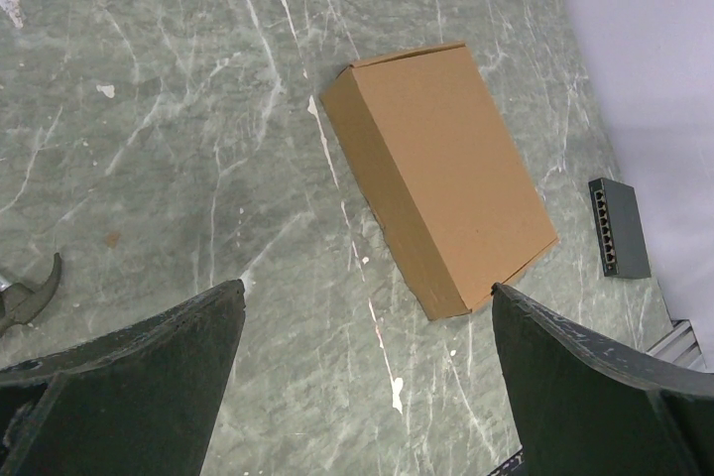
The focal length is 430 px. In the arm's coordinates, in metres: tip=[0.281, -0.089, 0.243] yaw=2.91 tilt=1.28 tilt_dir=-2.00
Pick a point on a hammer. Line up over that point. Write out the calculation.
Hammer: at (21, 302)
Going straight down, the gripper lands at: (214, 342)
Error right in the image ≈ -0.122 m
Error up in the image ≈ 0.014 m
Image right, in the arm's axes = (cos(yaw), sin(yaw)) = (cos(2.91), sin(2.91)) = (-0.973, 0.230)
Image up, in the arm's axes = (-sin(yaw), cos(yaw)) = (-0.230, -0.973)
Move = error right * image right + error up * image up = -0.122 * (-0.973, 0.230) + 0.014 * (-0.230, -0.973) = (0.115, -0.042) m
Target = tip + move = (0.281, -0.089) + (0.115, -0.042) = (0.396, -0.131) m
Distance to move = sqrt(0.115^2 + (-0.042)^2) = 0.122 m
Lined up before moving (within 0.02 m)? 0.122 >= 0.02, so no
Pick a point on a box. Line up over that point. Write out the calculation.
Box: at (417, 124)
Going straight down, the gripper lands at: (214, 342)
Error right in the image ≈ 0.149 m
Error up in the image ≈ 0.216 m
Image right, in the arm's axes = (cos(yaw), sin(yaw)) = (cos(2.91), sin(2.91)) = (-0.973, 0.230)
Image up, in the arm's axes = (-sin(yaw), cos(yaw)) = (-0.230, -0.973)
Move = error right * image right + error up * image up = 0.149 * (-0.973, 0.230) + 0.216 * (-0.230, -0.973) = (-0.195, -0.176) m
Target = tip + move = (0.281, -0.089) + (-0.195, -0.176) = (0.086, -0.265) m
Distance to move = sqrt((-0.195)^2 + (-0.176)^2) = 0.263 m
Lined up before moving (within 0.02 m)? 0.263 >= 0.02, so no
